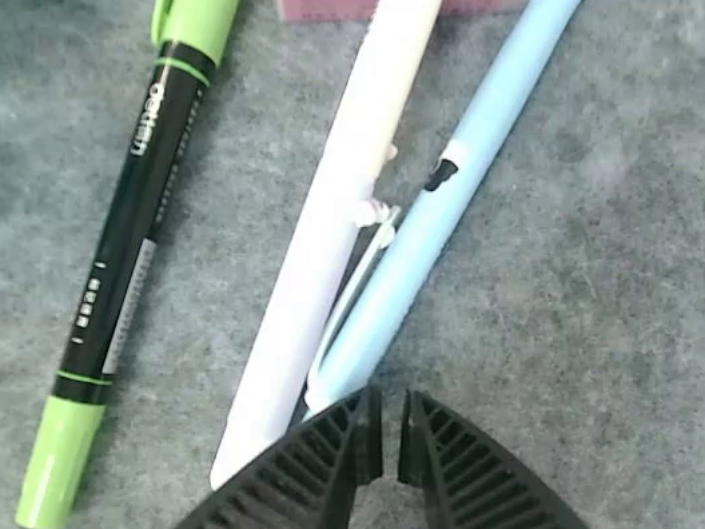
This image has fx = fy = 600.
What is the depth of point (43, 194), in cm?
12.8
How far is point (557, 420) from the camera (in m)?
0.14
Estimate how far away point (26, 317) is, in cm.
12.6
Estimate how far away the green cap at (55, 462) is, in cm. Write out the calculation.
Actual span ~ 2.5 cm
Edges: (34, 528), (76, 402)
Span in the image = sqrt((76 - 34)**2 + (528 - 402)**2) = 133 px
Distance from the camera = focal length * actual span / span in the image = 600 * 2.5 / 133 = 11.3 cm
